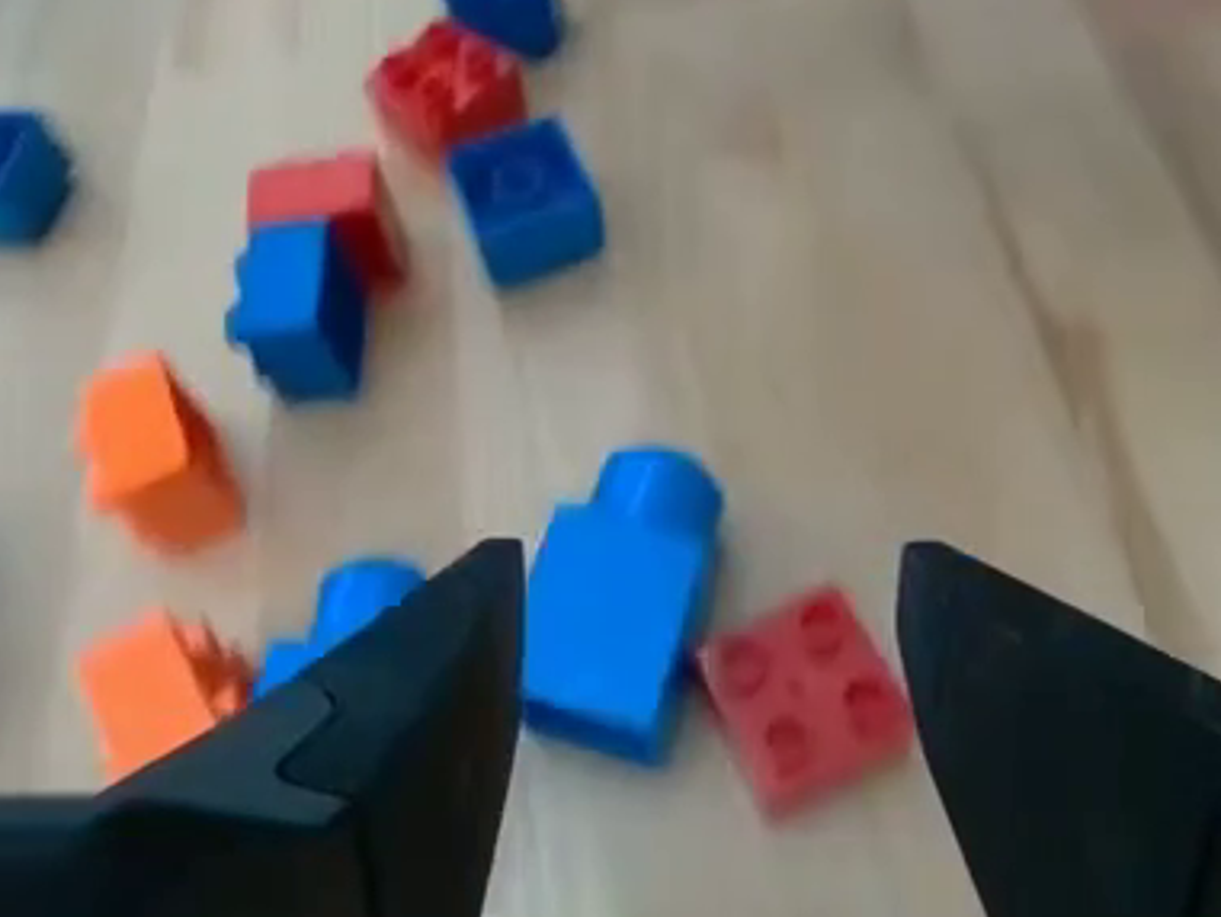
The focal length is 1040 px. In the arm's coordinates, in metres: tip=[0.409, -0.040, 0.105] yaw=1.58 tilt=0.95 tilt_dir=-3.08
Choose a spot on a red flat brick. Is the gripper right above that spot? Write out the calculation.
Red flat brick: pixel (802, 694)
Going straight down, the gripper lands at: (719, 840)
Error right in the picture ≈ 0.017 m
Error up in the picture ≈ 0.020 m
Picture right, in the arm's axes = (cos(yaw), sin(yaw)) = (cos(1.58), sin(1.58)) = (-0.009, 1.000)
Picture up, in the arm's axes = (-sin(yaw), cos(yaw)) = (-1.000, -0.009)
Move = error right × picture right + error up × picture up = 0.017 × (-0.009, 1.000) + 0.020 × (-1.000, -0.009) = (-0.020, 0.017) m
Target = tip + move = (0.409, -0.040) + (-0.020, 0.017) = (0.389, -0.023) m
Length of the move = √((-0.020)² + 0.017²) = 0.026 m
Lined up (within 0.02 m)? 0.026 ≥ 0.02, so no
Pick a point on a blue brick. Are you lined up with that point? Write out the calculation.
Blue brick: pixel (623, 601)
Going straight down, the gripper lands at: (719, 840)
Error right in the picture ≈ -0.016 m
Error up in the picture ≈ 0.035 m
Picture right, in the arm's axes = (cos(yaw), sin(yaw)) = (cos(1.58), sin(1.58)) = (-0.009, 1.000)
Picture up, in the arm's axes = (-sin(yaw), cos(yaw)) = (-1.000, -0.009)
Move = error right × picture right + error up × picture up = -0.016 × (-0.009, 1.000) + 0.035 × (-1.000, -0.009) = (-0.035, -0.016) m
Target = tip + move = (0.409, -0.040) + (-0.035, -0.016) = (0.374, -0.056) m
Length of the move = √((-0.035)² + (-0.016)²) = 0.038 m
Lined up (within 0.02 m)? 0.038 ≥ 0.02, so no
